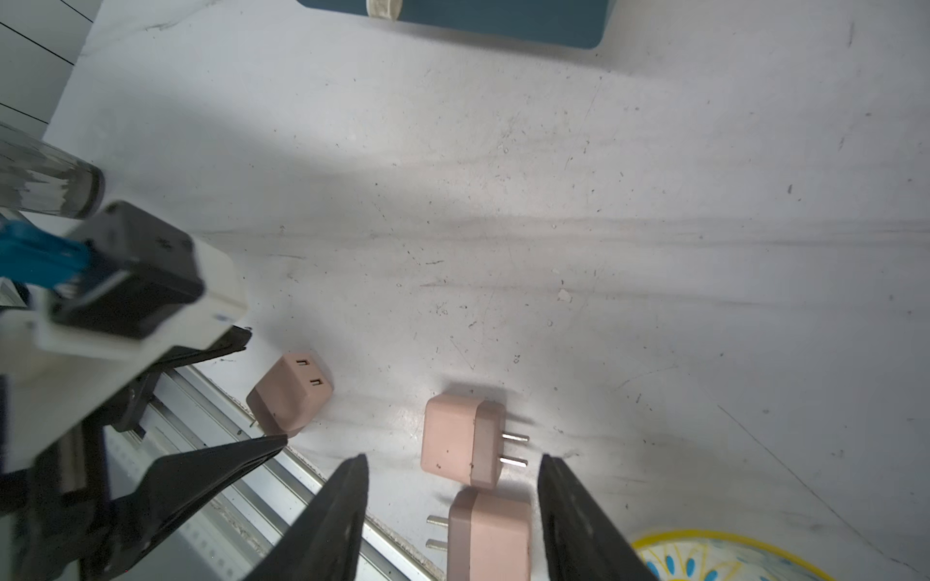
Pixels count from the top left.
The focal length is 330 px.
Question: Fingertips to the pinkish-beige plug at x=292, y=392: how far?
Answer: approximately 17 centimeters

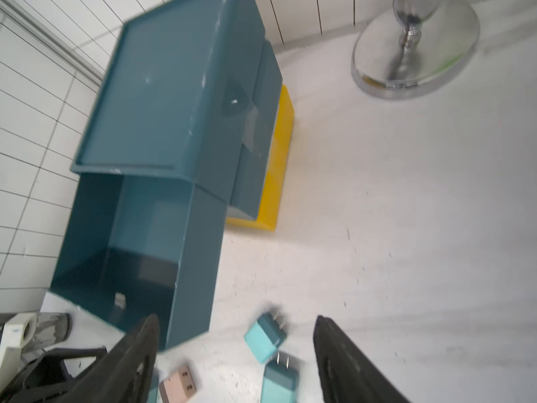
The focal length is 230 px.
Question: Fingertips to the yellow box at x=279, y=151: how far?
Answer: approximately 28 centimeters

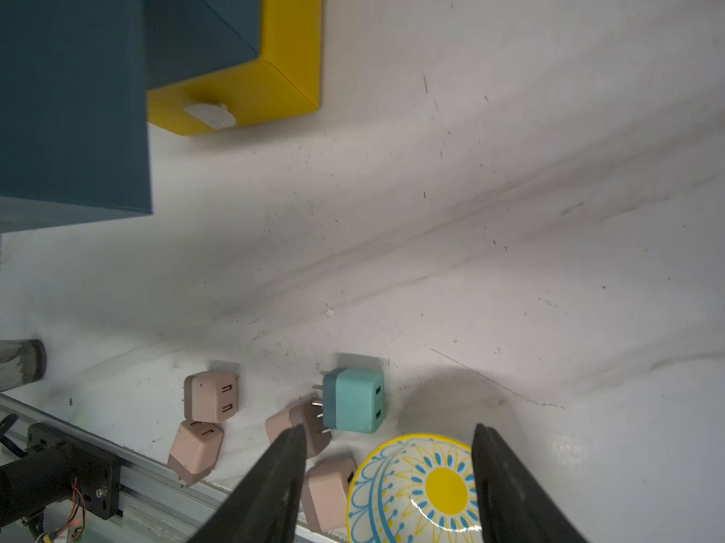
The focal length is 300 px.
Question: Fingertips to the yellow box at x=268, y=89: how far?
Answer: approximately 27 centimeters

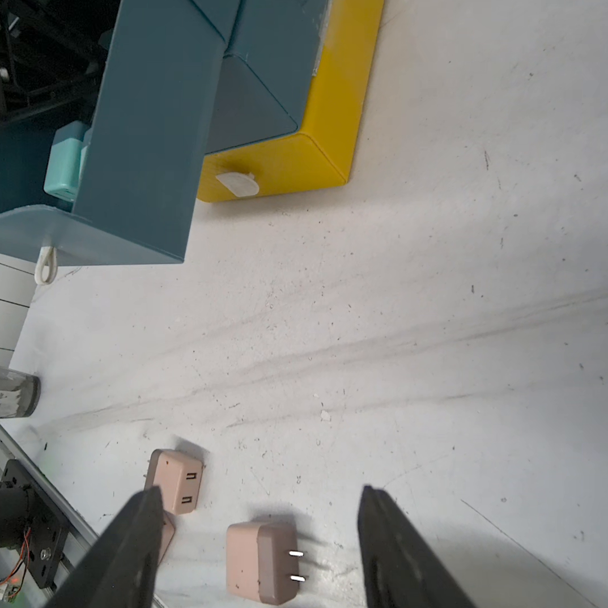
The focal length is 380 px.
Question: Fingertips to the yellow box at x=298, y=162: how far?
Answer: approximately 26 centimeters

